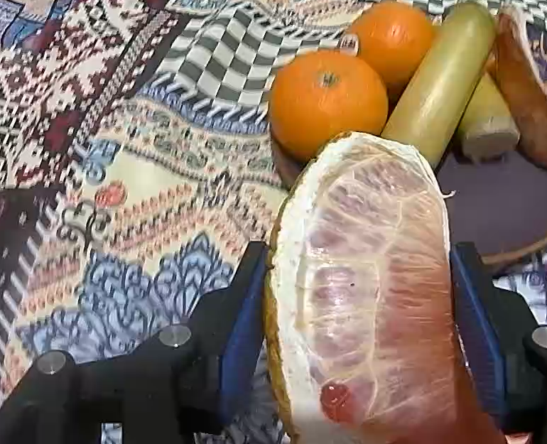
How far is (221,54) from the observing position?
0.280 metres

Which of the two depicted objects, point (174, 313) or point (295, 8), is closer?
point (174, 313)

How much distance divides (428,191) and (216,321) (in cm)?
7.1

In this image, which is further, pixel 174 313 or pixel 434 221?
pixel 174 313

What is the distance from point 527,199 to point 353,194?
151 mm

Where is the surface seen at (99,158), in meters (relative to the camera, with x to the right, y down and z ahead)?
(-0.093, -0.030, 0.217)

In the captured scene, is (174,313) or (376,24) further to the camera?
(376,24)

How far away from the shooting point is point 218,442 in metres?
0.159

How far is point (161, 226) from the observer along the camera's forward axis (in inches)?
8.55

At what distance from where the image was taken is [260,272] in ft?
0.365

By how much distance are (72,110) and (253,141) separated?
0.121 meters

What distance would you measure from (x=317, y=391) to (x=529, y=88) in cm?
20.6

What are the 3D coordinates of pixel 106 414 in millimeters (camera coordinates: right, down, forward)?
(-34, 39, 76)

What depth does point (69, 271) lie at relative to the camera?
7.66 inches

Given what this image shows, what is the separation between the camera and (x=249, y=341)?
96 mm

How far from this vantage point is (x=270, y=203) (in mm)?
222

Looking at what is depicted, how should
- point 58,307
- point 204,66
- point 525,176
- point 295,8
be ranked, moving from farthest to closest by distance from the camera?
point 295,8 > point 204,66 > point 525,176 > point 58,307

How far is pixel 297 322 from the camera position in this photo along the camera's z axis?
0.323ft

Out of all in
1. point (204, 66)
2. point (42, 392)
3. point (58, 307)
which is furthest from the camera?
point (204, 66)

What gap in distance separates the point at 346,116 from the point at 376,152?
0.273ft

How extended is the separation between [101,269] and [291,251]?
12.9cm

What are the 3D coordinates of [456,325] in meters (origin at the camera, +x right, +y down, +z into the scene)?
(0.045, 0.028, 0.103)

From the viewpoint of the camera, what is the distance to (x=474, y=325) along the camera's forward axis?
8.7 centimetres
